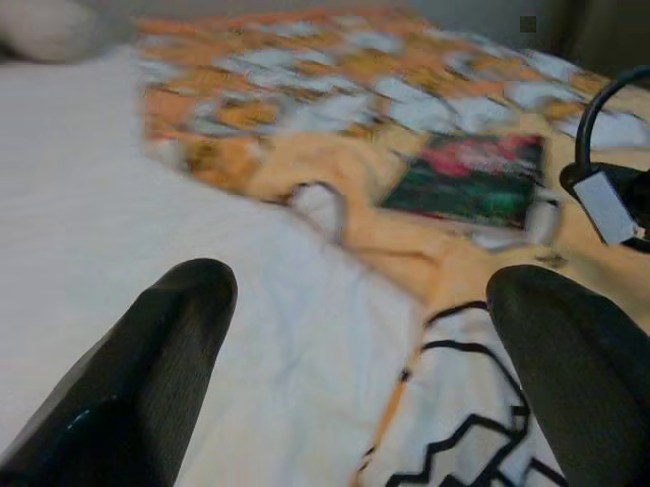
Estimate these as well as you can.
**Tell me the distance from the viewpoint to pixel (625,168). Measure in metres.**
0.243 m

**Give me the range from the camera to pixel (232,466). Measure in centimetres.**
25.4 cm

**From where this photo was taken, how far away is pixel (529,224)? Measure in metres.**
0.362 m

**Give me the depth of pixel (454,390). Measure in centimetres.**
26.2 cm

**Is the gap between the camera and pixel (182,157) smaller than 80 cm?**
yes

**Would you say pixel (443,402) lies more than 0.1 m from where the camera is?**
yes

